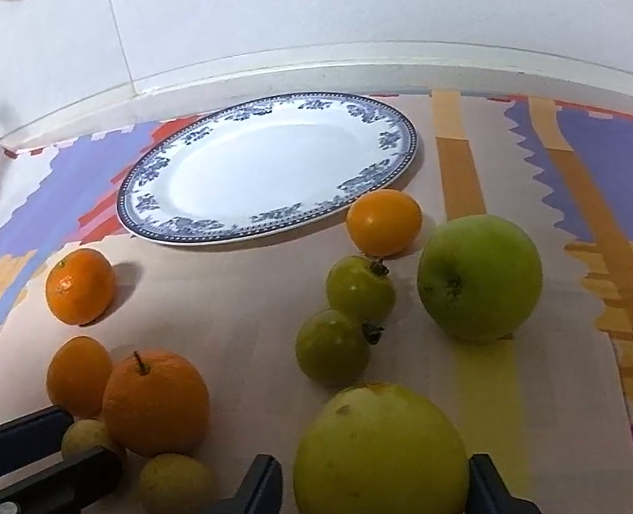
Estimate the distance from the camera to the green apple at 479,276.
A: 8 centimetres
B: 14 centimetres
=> B
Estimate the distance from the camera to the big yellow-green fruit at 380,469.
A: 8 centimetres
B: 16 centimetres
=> A
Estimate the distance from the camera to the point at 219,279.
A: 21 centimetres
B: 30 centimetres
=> A
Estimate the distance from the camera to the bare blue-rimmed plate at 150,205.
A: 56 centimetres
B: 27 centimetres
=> B
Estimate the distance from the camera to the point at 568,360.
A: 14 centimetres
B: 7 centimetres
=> A
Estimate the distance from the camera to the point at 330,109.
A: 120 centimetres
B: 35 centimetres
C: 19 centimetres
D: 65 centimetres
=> B
